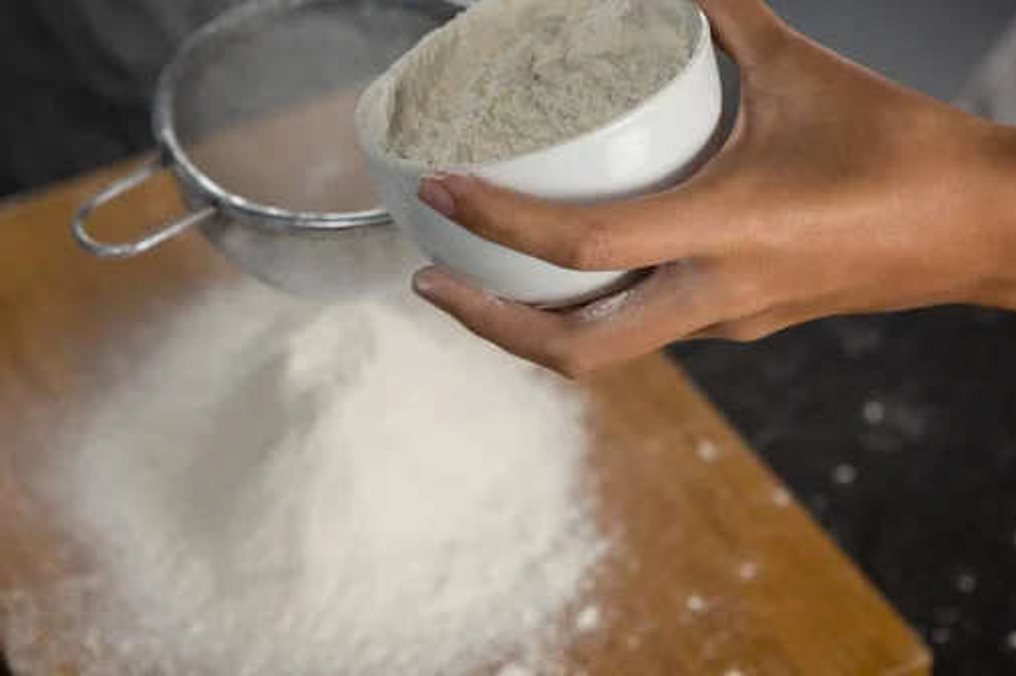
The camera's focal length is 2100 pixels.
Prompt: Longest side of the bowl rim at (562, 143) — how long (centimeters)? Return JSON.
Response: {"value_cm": 10.8}

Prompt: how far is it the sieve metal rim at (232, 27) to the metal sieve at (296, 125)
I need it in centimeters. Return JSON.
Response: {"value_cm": 5.0}

